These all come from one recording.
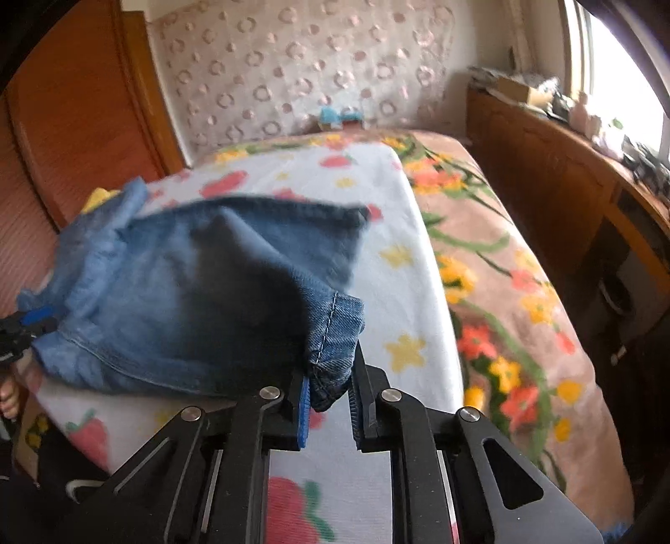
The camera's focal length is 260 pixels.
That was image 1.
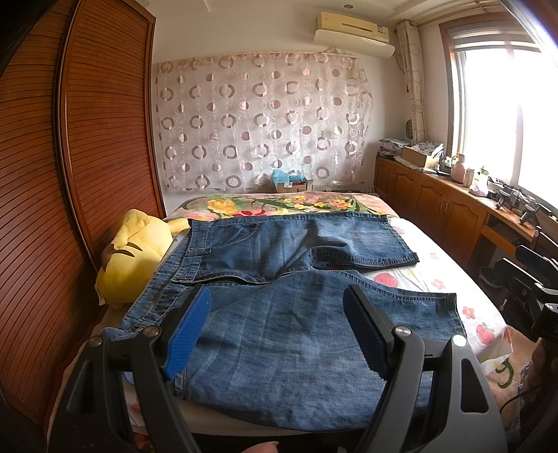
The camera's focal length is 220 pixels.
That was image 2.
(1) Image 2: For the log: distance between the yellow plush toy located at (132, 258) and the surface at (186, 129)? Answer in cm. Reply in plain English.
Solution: About 176.9 centimeters, straight-line.
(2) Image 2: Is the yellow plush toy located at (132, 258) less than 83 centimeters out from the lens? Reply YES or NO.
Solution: YES.
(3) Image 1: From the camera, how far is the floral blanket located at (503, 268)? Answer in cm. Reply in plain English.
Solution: The camera is 49.1 centimeters from the floral blanket located at (503, 268).
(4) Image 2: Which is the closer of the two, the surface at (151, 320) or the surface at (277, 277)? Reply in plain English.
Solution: The surface at (151, 320), I think.
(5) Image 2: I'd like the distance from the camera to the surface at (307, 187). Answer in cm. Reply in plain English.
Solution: Somewhere near 204.1 centimeters.
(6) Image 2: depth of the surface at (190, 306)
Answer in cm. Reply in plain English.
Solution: About 8.8 centimeters from the camera.
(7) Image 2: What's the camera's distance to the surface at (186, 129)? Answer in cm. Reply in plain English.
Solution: Close to 182.9 centimeters.
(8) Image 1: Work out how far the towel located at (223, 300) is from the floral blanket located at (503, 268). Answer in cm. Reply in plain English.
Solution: It comes to 57.1 centimeters.
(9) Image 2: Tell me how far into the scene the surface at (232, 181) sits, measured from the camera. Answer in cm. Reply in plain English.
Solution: 214.5 centimeters from the camera.
